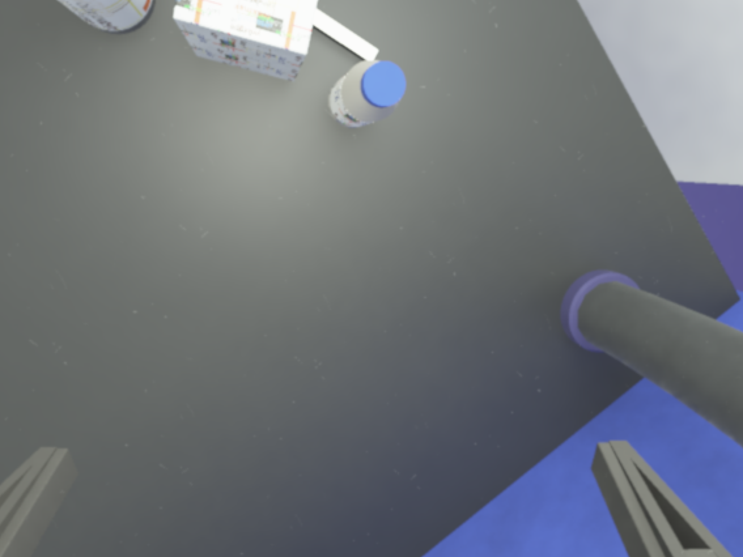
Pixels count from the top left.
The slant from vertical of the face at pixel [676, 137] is 0°.
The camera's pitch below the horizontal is 73°.
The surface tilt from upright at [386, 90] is 90°.
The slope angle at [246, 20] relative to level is 0°.
